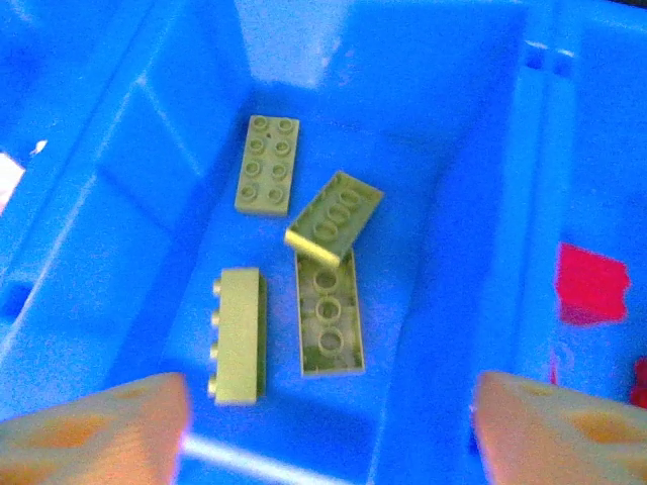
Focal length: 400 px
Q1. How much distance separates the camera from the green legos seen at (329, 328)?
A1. It's about 209 mm away.

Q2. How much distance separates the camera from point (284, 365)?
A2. It's about 217 mm away.

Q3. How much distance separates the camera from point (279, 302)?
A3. It's about 227 mm away.

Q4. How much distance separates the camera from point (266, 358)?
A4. It's about 213 mm away.

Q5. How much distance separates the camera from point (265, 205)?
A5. It's about 234 mm away.

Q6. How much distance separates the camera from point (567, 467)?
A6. It's about 60 mm away.

